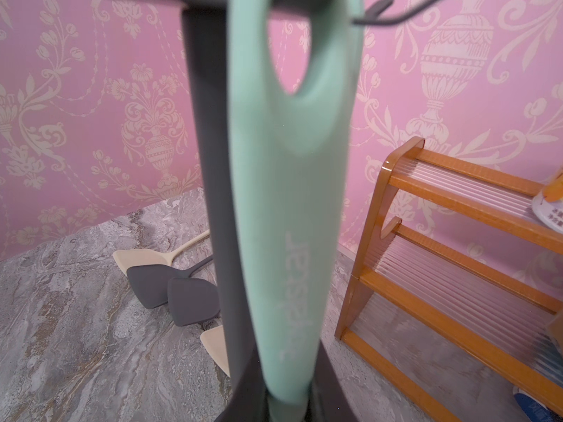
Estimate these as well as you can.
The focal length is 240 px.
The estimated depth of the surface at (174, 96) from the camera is 668 millimeters.
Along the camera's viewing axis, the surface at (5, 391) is 333 millimeters out.
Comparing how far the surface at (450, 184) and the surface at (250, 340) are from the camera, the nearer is the surface at (250, 340).
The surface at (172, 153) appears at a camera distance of 732 millimeters.
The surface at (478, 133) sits 330 millimeters from the camera.
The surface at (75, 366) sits 360 millimeters from the camera.
